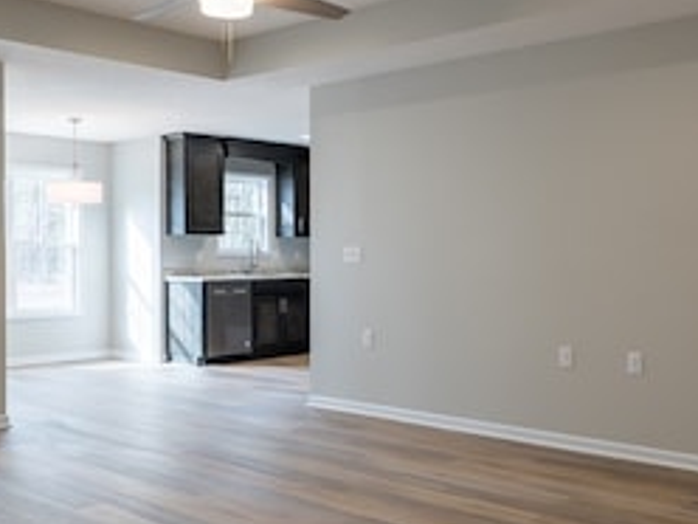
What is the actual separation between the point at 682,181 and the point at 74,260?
21.9 feet

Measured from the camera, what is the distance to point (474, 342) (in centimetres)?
568

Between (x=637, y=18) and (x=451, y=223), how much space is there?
5.67 ft

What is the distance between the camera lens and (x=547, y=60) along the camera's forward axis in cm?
533

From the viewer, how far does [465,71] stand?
224 inches

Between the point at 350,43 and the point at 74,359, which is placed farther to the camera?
the point at 74,359

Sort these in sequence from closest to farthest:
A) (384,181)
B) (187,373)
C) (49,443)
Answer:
(49,443) < (384,181) < (187,373)

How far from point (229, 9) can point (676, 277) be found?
2.91m

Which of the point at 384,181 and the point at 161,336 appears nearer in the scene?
the point at 384,181

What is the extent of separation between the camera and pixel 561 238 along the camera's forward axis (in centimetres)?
530

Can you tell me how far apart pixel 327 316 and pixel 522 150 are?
6.51 ft

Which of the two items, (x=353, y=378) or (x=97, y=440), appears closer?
(x=97, y=440)

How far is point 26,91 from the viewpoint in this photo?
656cm

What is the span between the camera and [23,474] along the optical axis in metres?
4.50

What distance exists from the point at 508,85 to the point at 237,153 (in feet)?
15.4

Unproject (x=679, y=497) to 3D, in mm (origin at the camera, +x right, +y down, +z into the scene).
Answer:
(1568, 1118, 4251)

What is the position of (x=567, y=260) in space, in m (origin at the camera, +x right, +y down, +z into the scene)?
(1.30, -0.01, 5.27)

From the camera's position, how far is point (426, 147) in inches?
233

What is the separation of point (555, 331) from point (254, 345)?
189 inches

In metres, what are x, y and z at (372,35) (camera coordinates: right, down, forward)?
(0.14, -1.43, 5.41)

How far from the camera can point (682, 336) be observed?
485 centimetres

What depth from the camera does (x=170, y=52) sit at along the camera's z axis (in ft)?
19.2

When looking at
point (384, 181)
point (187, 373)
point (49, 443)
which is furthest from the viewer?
point (187, 373)
